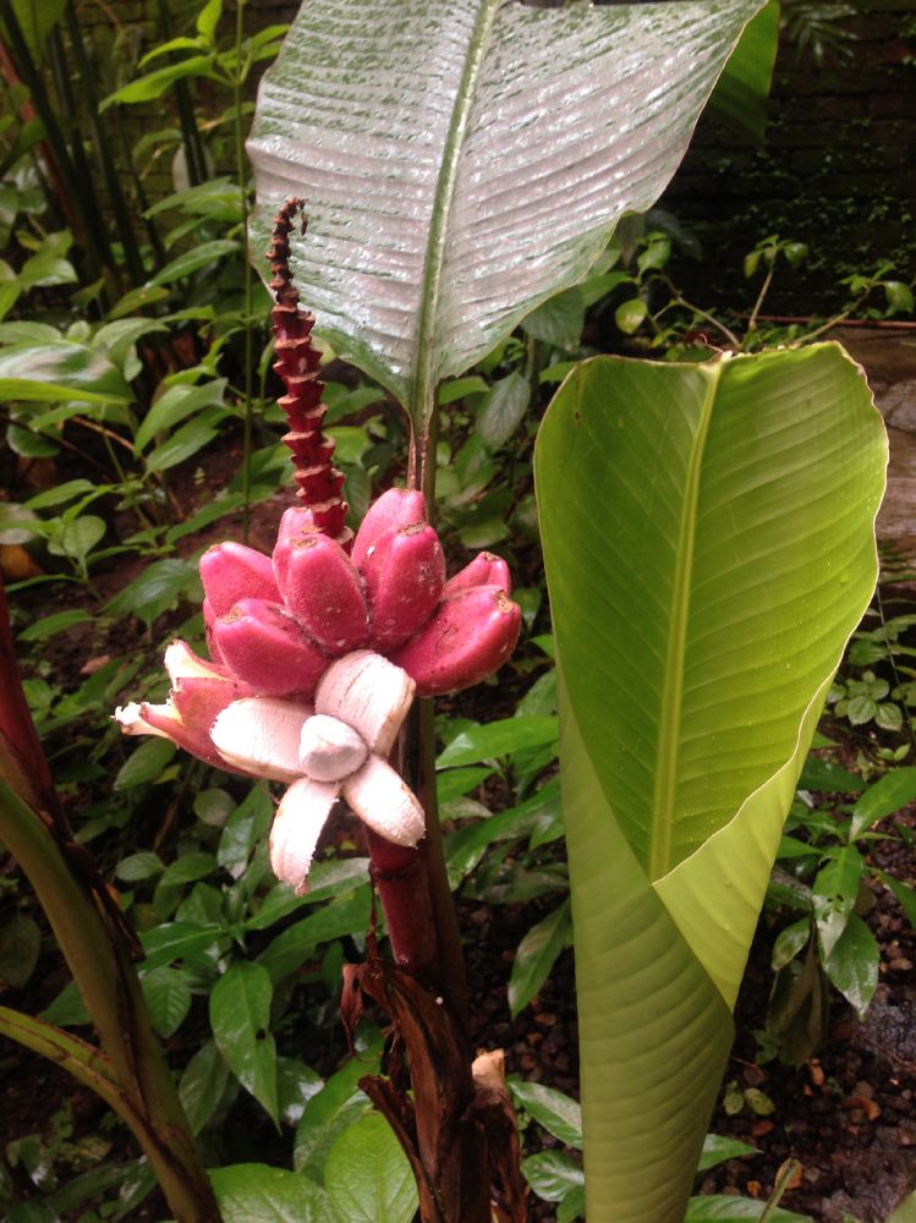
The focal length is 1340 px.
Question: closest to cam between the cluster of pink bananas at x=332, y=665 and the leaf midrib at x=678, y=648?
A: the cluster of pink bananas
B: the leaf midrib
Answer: A

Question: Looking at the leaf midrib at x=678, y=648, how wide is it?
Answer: 1.1 cm

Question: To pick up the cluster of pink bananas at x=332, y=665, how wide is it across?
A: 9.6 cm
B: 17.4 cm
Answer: B

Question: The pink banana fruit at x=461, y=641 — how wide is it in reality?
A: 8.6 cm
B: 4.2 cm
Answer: B

